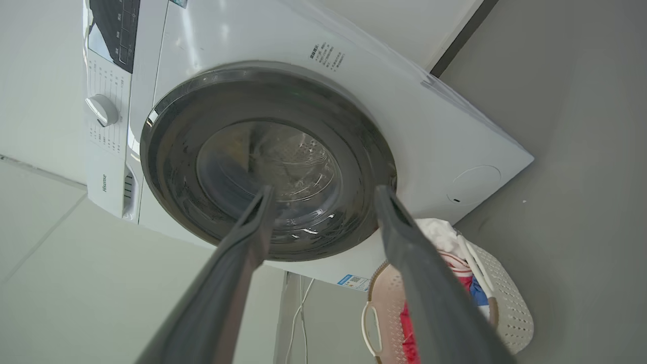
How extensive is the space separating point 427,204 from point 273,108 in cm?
39.9

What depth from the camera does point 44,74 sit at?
0.94 metres

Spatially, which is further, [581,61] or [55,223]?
[55,223]

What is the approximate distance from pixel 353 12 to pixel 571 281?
909 millimetres

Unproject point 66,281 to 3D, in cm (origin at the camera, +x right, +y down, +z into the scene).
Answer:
(-107.8, 44.1, 100.3)

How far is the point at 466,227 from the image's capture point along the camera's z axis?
614 millimetres

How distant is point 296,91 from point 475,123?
0.32 m

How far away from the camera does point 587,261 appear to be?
0.39 m

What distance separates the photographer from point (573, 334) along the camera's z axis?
1.201ft

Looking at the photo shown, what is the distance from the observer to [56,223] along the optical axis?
113.2 centimetres

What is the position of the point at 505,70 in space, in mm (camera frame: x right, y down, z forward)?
(511, -299, 680)

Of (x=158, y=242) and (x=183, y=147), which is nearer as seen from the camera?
(x=183, y=147)

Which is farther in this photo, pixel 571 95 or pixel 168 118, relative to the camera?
pixel 571 95

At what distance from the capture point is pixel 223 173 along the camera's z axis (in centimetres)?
54.5

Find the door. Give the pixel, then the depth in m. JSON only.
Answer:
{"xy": [268, 162], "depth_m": 0.543}

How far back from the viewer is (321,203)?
609mm

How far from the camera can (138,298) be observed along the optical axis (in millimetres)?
1091

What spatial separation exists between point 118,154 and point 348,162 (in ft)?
1.49
